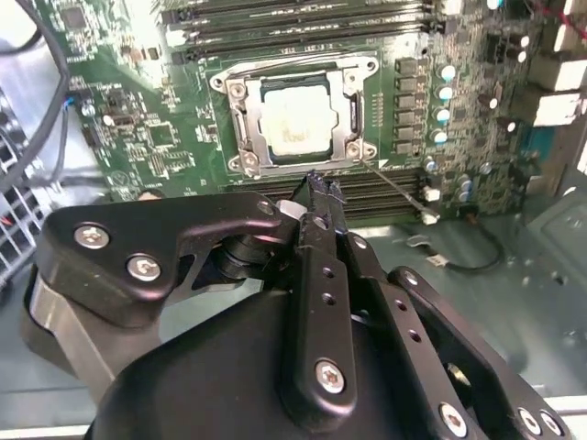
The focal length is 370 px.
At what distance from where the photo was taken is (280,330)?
0.248 ft

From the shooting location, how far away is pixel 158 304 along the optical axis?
0.224ft

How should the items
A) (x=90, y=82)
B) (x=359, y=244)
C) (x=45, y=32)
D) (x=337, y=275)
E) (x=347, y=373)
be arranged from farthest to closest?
(x=90, y=82), (x=45, y=32), (x=359, y=244), (x=337, y=275), (x=347, y=373)

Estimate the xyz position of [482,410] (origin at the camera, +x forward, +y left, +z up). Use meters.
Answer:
(0.084, -0.045, -0.045)

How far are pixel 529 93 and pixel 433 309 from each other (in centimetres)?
18.0

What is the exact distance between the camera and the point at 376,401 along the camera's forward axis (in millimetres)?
69

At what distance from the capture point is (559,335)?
186 millimetres

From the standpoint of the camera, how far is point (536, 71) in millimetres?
212

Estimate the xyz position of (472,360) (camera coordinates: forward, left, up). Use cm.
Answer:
(9.3, -4.6, -3.7)

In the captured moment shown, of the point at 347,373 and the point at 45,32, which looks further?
the point at 45,32

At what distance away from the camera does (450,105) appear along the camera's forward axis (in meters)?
0.232

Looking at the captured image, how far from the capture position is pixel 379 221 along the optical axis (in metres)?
0.280

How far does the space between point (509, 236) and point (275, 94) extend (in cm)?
18.3

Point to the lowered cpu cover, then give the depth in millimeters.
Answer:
(343, 87), 222 millimeters

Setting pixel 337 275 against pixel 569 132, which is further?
pixel 569 132

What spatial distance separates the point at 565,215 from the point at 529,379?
3.81 inches

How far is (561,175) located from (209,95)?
0.746 feet

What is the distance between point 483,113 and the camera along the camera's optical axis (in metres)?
0.234
